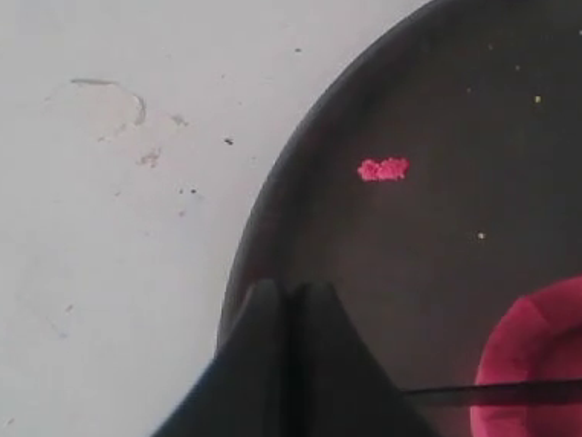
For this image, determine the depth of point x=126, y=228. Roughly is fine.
The camera is 24 centimeters from point x=126, y=228.
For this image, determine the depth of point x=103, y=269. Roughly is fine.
The camera is 23 centimeters from point x=103, y=269.
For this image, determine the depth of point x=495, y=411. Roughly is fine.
The camera is 18 centimeters from point x=495, y=411.
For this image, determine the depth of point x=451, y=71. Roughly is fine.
The camera is 23 centimeters from point x=451, y=71.
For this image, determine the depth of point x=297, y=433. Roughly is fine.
The camera is 9 centimeters from point x=297, y=433.
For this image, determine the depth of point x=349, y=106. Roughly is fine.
The camera is 22 centimeters from point x=349, y=106.
